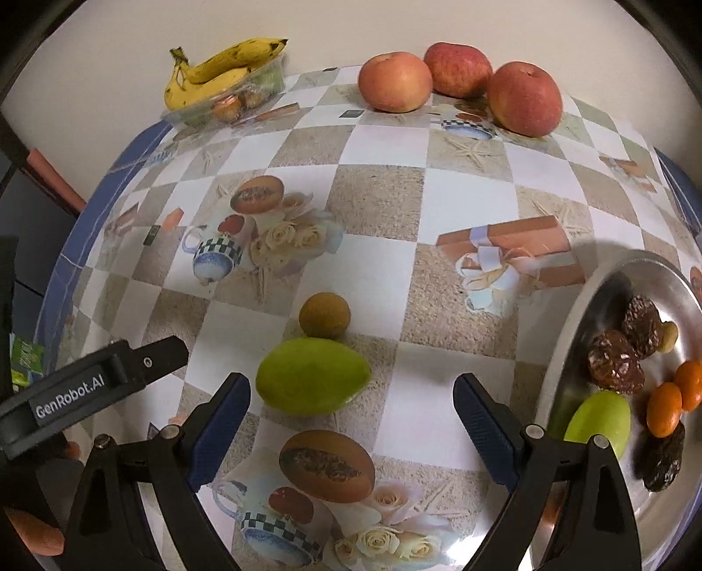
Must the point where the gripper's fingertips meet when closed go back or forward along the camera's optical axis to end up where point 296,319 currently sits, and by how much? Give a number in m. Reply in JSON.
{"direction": "forward", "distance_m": 0.029}

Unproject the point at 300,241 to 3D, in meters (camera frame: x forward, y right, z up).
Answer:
(0.176, -0.033, 0.041)

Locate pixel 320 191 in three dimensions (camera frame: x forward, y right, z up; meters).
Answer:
(0.186, -0.021, 0.081)

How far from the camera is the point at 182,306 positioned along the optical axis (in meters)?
0.180

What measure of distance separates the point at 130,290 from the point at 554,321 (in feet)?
1.142

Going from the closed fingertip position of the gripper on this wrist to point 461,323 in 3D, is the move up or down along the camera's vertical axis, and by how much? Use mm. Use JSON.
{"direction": "up", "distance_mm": 25}

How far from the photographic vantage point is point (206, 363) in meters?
0.158

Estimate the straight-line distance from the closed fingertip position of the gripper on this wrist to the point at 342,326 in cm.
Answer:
2.6

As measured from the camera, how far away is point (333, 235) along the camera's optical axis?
0.172 meters

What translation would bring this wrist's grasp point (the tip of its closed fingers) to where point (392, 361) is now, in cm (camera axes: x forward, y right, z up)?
(0.9, 2.2, 0.5)

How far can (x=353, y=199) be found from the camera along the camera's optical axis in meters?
0.178

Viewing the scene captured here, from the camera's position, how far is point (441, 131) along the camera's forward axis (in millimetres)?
189

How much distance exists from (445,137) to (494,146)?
0.141 feet

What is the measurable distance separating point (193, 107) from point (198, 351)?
0.322m

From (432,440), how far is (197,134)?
1.504 feet

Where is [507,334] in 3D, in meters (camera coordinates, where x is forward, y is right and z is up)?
(0.130, 0.087, -0.018)

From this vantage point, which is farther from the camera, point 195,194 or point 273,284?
point 195,194

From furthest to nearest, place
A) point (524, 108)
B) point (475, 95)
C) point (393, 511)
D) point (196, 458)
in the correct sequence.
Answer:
point (475, 95)
point (524, 108)
point (393, 511)
point (196, 458)

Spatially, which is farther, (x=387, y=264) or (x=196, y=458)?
(x=387, y=264)

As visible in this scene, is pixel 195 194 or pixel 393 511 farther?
pixel 195 194

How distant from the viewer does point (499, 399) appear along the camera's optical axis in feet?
0.390

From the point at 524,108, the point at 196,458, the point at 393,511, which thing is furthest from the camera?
the point at 524,108

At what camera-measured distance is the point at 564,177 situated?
14.9 cm

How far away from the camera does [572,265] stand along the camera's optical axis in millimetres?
128

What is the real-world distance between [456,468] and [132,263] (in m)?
0.332

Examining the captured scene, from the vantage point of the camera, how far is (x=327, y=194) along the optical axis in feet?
0.604

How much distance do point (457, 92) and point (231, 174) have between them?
0.250 meters
